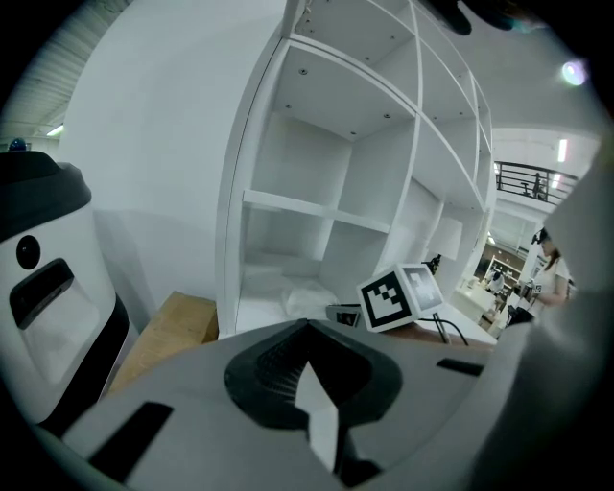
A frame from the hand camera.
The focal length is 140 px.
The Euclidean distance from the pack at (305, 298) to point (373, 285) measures 20 cm.
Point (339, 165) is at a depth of 43 cm.
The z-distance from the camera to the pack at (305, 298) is 33 cm.
